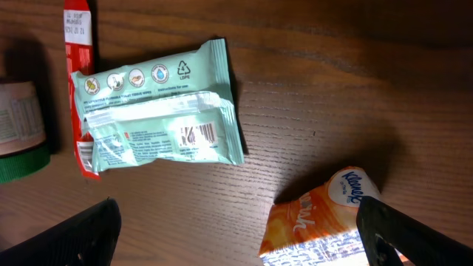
**To move the orange pocket tissue pack away from the middle of the image, do I slide it left or right?**
Right

**If I tell you to grab whichever is farther left in the image, which do you take, the teal packet at pixel x=179, y=128 or the orange pocket tissue pack?**
The teal packet

**With a close-up lens at one fixed working distance, which of the teal packet at pixel x=179, y=128 or the barcode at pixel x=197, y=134 would take less scanning to image completely?**
The barcode

**Which would hide a larger part of the camera image when carried close to the lens, the teal packet at pixel x=179, y=128 or the barcode?**
The teal packet

**A scan reads the image's pixels row by row starting from the bottom. Which does it reach first, the barcode or the orange pocket tissue pack?**
The orange pocket tissue pack

